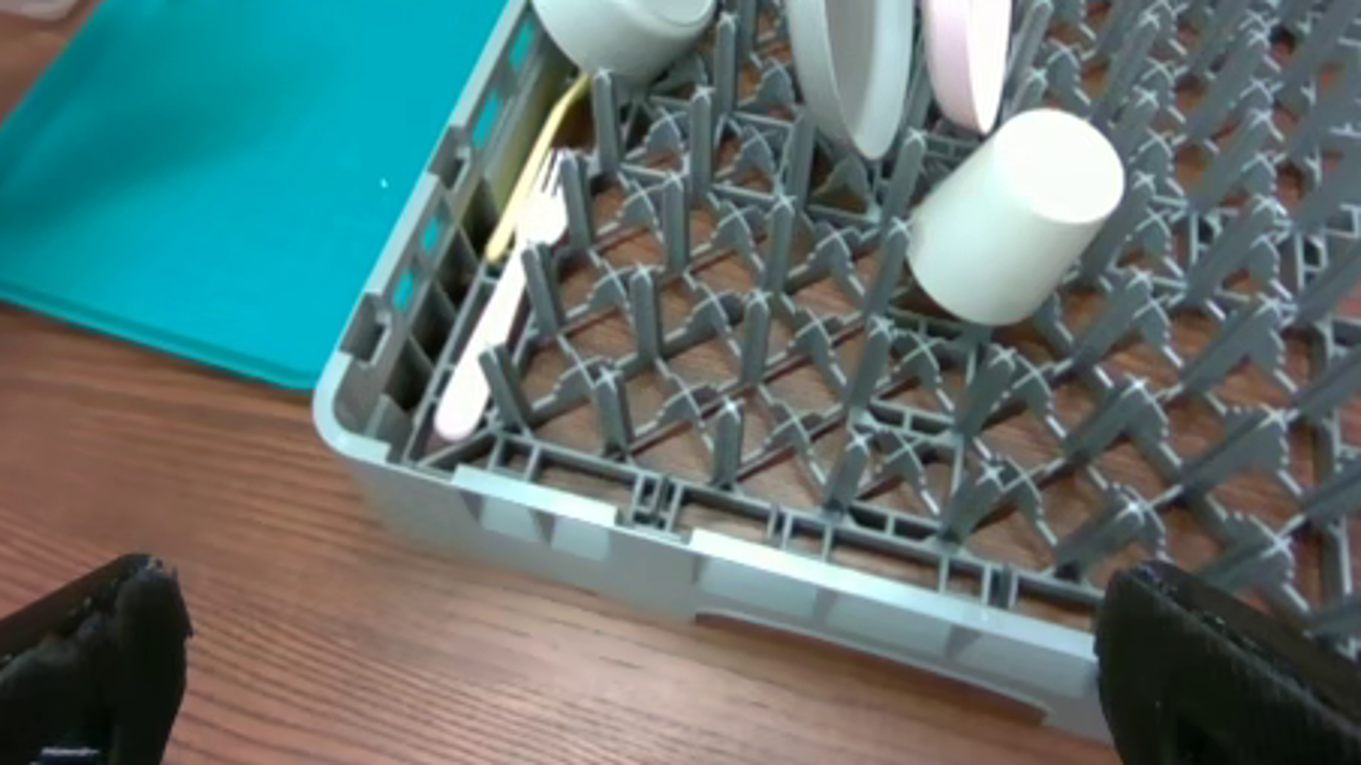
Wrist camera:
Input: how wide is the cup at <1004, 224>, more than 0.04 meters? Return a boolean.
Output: True
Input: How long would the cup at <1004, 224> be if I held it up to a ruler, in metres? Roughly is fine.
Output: Approx. 0.10 meters
